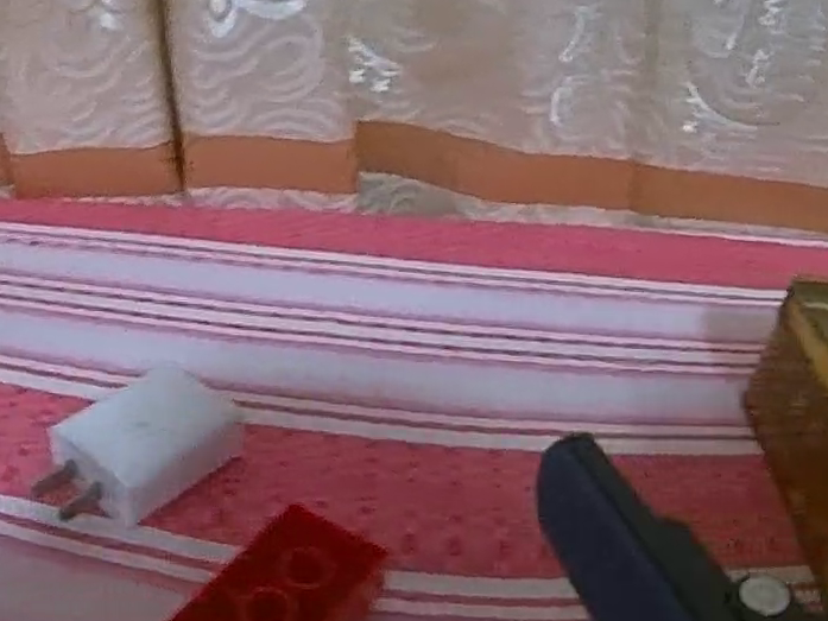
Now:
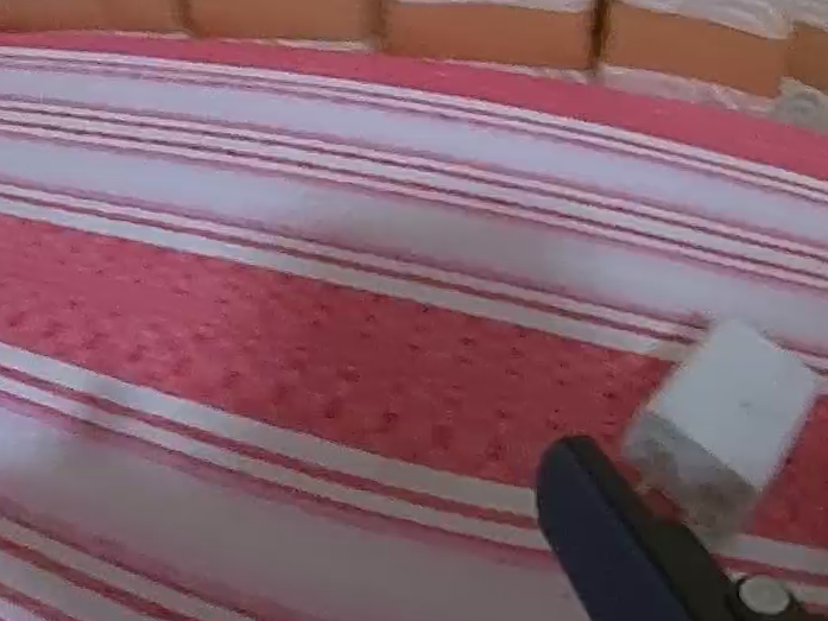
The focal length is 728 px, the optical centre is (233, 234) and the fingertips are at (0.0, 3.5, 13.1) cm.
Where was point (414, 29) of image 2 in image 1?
[31, 175]
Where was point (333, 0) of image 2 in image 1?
out of view
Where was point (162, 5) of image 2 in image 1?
out of view
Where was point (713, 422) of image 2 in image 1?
[107, 440]
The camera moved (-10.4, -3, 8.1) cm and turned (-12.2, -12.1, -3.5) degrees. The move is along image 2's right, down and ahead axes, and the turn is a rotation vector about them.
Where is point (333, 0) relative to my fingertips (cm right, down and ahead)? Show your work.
Same point in image 1: out of view, so can't triangulate
Depth by eye ≈ 31.1 cm
Right of the camera ≈ 4.4 cm
Down from the camera ≈ -10.5 cm
From the fingertips = (right, down, depth) - fingertips = (4.4, -10.5, 31.1) - (0.0, 3.5, 13.1) = (4.4, -14.0, 18.0) cm
If I closed now, would that point be between the fingertips? no
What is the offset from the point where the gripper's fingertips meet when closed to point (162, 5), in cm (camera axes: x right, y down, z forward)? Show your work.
Same point in image 1: out of view, so can't triangulate
Depth by eye ≈ 33.8 cm
Right of the camera ≈ -3.5 cm
Down from the camera ≈ -11.1 cm
From the fingertips = (right, down, depth) - fingertips = (-3.5, -11.1, 33.8) - (0.0, 3.5, 13.1) = (-3.5, -14.6, 20.7) cm
If I closed now, would that point be between the fingertips? no
